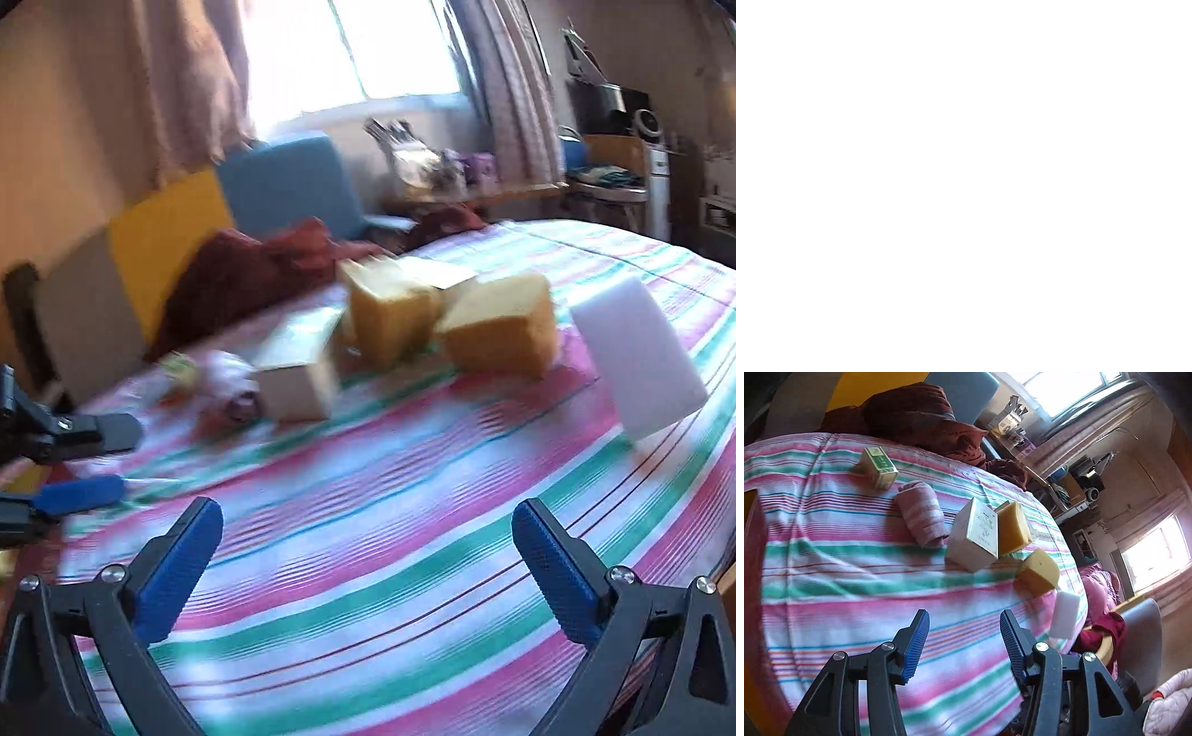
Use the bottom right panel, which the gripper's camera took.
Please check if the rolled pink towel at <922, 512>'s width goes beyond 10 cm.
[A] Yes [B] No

B

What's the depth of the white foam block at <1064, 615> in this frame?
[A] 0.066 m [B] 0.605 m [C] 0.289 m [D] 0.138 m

C

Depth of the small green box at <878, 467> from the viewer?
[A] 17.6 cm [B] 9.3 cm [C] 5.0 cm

A

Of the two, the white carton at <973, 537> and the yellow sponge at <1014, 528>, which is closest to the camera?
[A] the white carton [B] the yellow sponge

A

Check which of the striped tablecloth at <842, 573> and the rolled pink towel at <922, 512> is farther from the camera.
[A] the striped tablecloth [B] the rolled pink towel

B

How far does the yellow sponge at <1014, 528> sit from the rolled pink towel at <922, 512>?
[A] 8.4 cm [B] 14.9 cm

B

